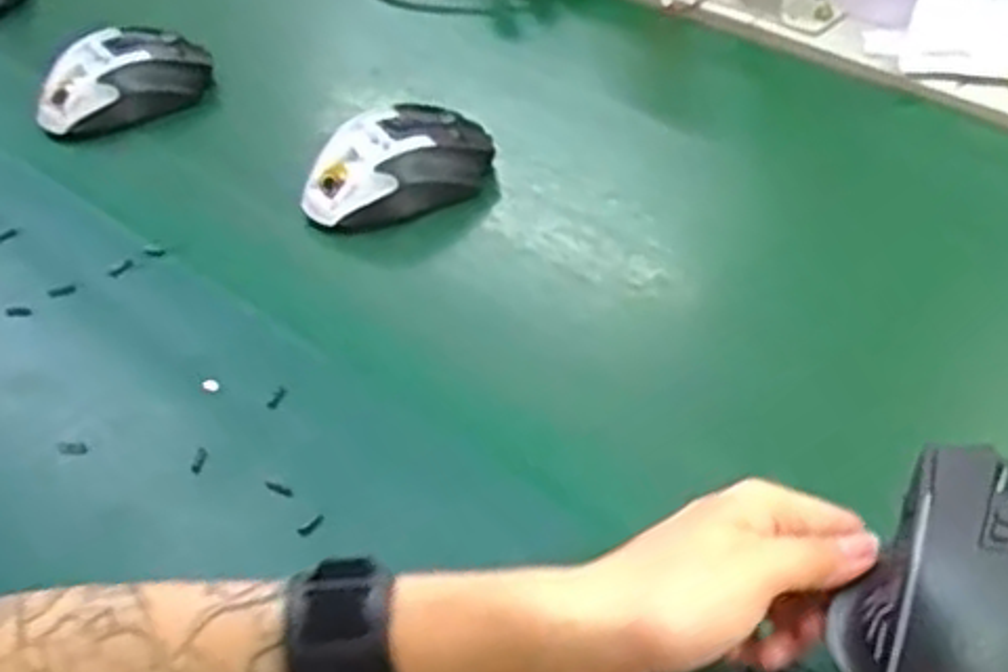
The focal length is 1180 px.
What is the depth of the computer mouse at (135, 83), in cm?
77.7
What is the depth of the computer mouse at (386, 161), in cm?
68.7
